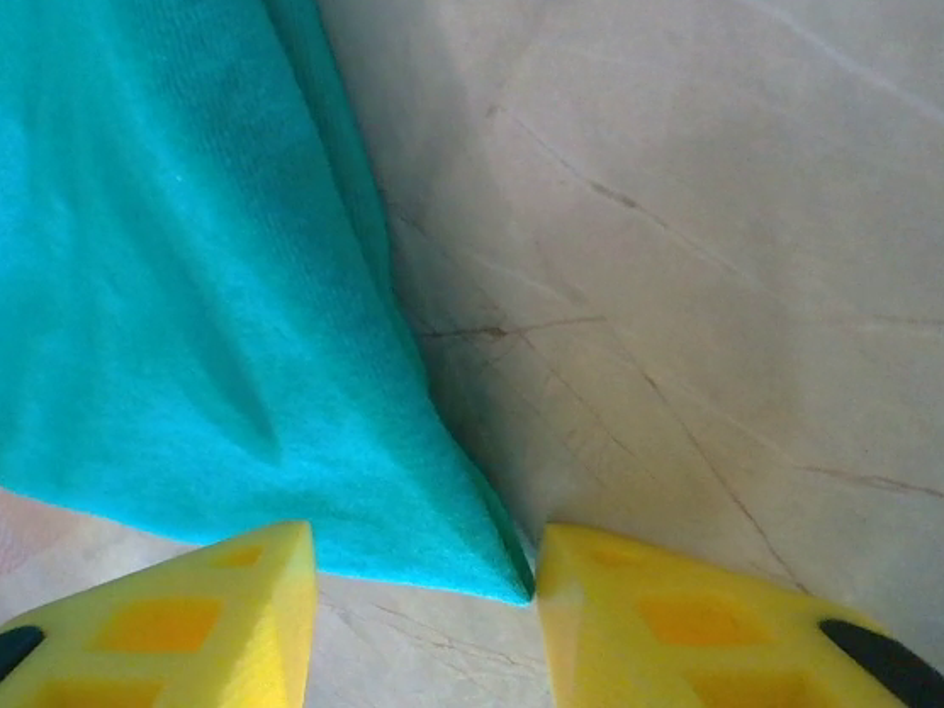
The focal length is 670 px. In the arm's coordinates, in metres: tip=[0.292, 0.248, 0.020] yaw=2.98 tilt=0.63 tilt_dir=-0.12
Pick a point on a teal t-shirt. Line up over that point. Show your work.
Teal t-shirt: at (97, 199)
Spot straight below the gripper: (423, 554)
Gap right in the picture ≈ -0.055 m
Gap up in the picture ≈ 0.043 m
Picture right, in the arm's axes = (cos(yaw), sin(yaw)) = (cos(2.98), sin(2.98)) = (-0.987, 0.161)
Picture up, in the arm's axes = (-sin(yaw), cos(yaw)) = (-0.161, -0.987)
Move = gap right × picture right + gap up × picture up = -0.055 × (-0.987, 0.161) + 0.043 × (-0.161, -0.987) = (0.047, -0.051) m
Goal = tip + move = (0.292, 0.248) + (0.047, -0.051) = (0.339, 0.197) m
Length of the move = √(0.047² + (-0.051)²) = 0.069 m
Lined up to begin with (within 0.02 m)? 0.069 ≥ 0.02, so no
